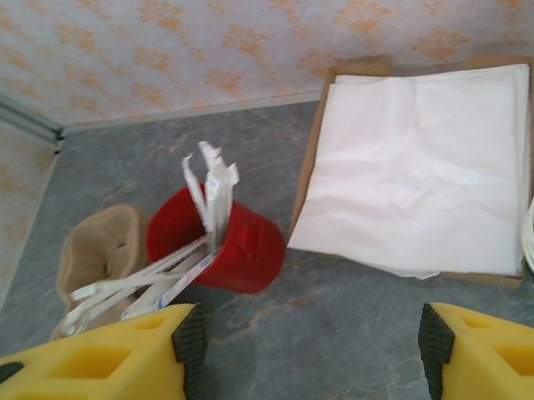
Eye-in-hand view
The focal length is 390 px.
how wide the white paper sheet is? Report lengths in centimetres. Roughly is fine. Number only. 20
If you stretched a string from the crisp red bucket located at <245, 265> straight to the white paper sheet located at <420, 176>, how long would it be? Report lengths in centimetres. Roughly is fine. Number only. 19
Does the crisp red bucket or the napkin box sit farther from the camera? napkin box
